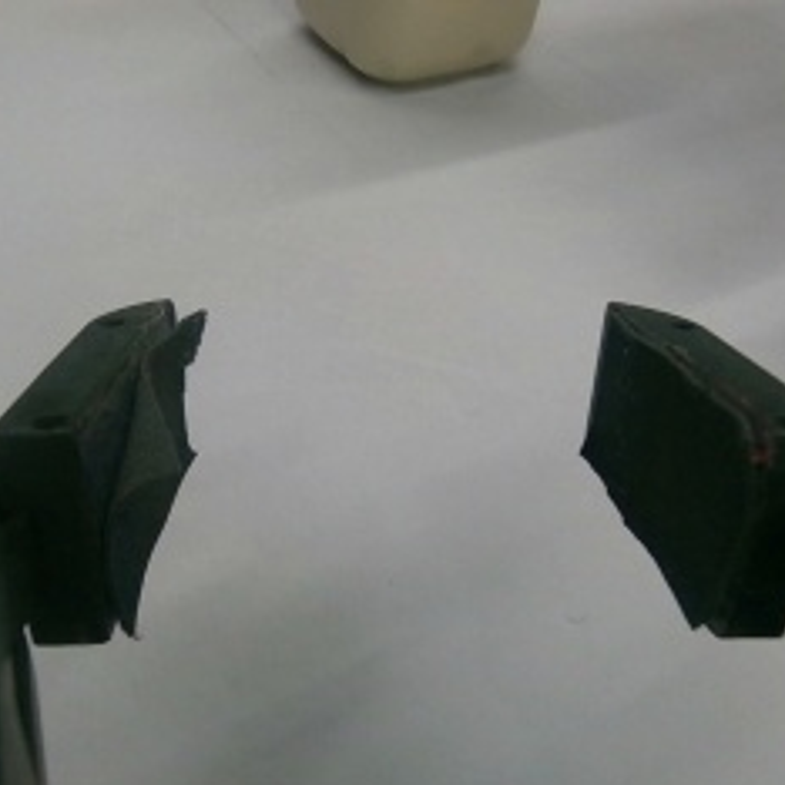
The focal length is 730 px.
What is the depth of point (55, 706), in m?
0.13
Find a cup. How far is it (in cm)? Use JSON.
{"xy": [421, 31], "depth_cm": 25.9}
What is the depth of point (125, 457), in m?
0.09
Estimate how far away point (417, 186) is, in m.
0.24
